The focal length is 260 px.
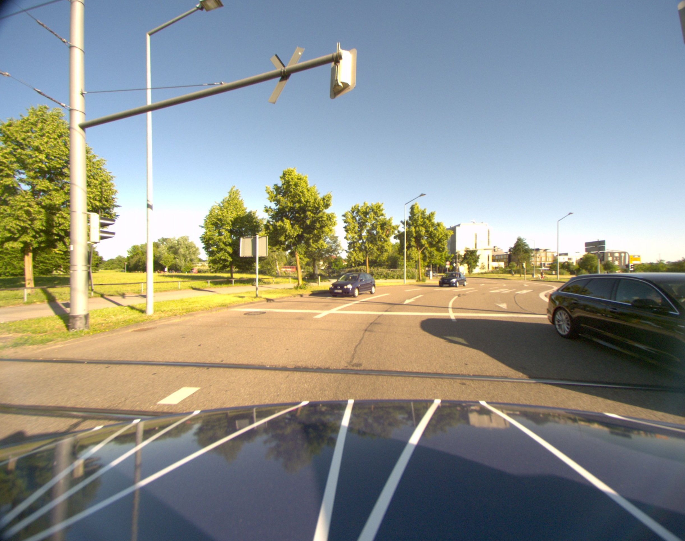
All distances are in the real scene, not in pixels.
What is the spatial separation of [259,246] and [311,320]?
7.10 metres

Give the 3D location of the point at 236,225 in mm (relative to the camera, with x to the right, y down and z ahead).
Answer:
(-9087, -3915, 22452)

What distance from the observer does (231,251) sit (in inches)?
884

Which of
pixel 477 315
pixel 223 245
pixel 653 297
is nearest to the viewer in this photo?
pixel 653 297

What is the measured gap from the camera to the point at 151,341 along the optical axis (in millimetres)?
6608

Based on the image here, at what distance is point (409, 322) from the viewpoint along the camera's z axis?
8.81m

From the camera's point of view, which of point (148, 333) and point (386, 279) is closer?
point (148, 333)

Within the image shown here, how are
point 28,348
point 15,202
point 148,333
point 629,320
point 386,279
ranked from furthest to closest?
point 386,279, point 15,202, point 148,333, point 28,348, point 629,320

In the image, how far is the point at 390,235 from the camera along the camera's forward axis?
85.0 ft

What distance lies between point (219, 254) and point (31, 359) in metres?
18.9

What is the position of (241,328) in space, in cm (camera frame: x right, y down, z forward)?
(-305, 174, 787)

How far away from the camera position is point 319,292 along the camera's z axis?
18205mm

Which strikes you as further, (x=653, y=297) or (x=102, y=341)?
(x=102, y=341)

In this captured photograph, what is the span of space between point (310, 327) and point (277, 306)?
5.19m

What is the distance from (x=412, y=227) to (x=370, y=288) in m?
20.0

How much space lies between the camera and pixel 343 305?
12268 mm

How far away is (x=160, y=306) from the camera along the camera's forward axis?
38.4 feet

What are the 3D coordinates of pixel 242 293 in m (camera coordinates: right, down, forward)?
(-7.01, 1.61, 18.43)

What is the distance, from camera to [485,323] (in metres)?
8.46

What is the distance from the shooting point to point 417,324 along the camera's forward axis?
8446 mm

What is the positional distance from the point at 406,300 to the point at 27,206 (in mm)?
18760

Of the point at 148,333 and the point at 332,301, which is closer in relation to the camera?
the point at 148,333

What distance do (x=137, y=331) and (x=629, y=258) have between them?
6484cm
